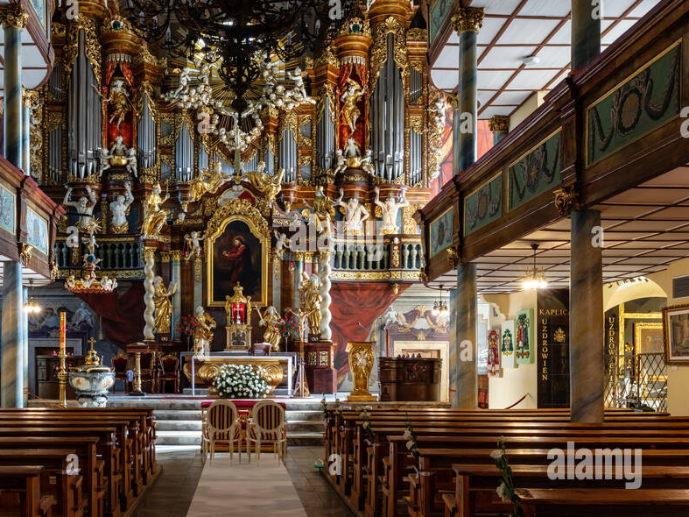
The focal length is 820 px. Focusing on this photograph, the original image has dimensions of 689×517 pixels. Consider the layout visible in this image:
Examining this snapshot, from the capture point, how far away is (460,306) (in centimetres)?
1233

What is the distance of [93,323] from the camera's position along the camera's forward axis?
811 inches

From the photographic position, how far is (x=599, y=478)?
182 inches

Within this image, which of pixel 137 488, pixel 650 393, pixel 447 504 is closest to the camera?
pixel 447 504

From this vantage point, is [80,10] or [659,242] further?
[80,10]

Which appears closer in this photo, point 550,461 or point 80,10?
point 550,461

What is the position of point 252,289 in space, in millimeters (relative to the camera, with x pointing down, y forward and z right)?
(774, 20230, -2278)

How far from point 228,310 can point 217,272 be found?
1.23 meters

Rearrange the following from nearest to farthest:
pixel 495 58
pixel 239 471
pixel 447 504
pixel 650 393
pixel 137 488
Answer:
pixel 447 504 → pixel 137 488 → pixel 239 471 → pixel 495 58 → pixel 650 393

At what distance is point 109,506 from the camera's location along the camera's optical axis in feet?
24.3

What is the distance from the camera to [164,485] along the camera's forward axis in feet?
32.9

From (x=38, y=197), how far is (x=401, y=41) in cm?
1066

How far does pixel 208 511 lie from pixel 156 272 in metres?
12.5

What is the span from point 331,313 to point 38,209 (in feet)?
27.0

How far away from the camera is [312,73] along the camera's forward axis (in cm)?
2121

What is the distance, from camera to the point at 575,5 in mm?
7930

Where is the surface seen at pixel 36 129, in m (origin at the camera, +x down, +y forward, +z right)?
(-3.16, 20.10, -7.56)

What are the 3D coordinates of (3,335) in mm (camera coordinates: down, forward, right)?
(1200, 12732, -5326)

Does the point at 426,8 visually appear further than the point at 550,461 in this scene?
Yes

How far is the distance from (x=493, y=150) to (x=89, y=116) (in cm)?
1286

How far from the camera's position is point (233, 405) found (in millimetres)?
12439

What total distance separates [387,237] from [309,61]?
16.7 ft

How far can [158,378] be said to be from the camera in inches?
748
